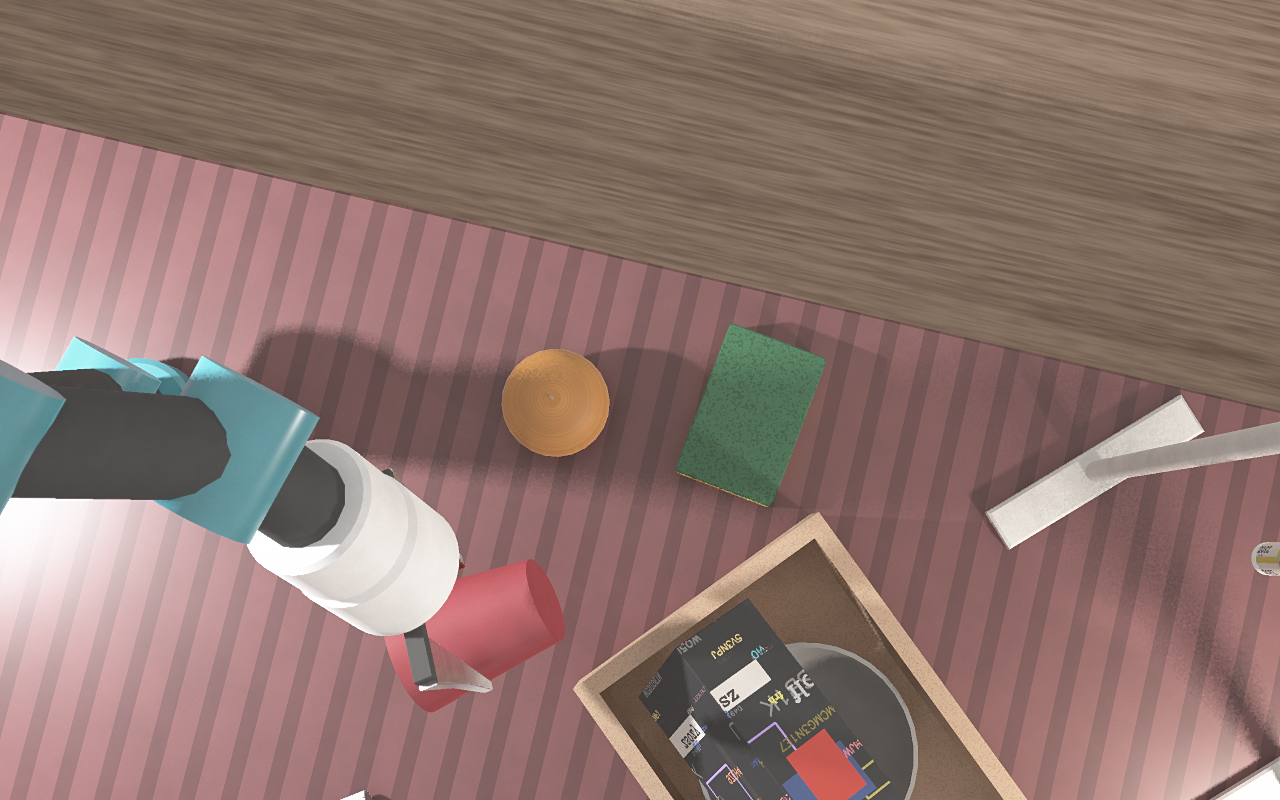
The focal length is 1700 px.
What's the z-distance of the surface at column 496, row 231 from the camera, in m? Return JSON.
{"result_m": 1.221}

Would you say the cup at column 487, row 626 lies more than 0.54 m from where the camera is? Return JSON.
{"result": true}

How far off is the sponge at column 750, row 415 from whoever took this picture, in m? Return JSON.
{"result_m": 1.178}

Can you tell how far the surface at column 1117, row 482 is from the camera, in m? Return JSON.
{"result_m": 1.184}

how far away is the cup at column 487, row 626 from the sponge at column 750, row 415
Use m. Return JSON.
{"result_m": 0.279}

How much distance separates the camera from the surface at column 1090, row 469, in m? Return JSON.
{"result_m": 1.170}

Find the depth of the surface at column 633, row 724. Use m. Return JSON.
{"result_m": 1.185}

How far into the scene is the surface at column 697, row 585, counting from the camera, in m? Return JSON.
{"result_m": 1.196}

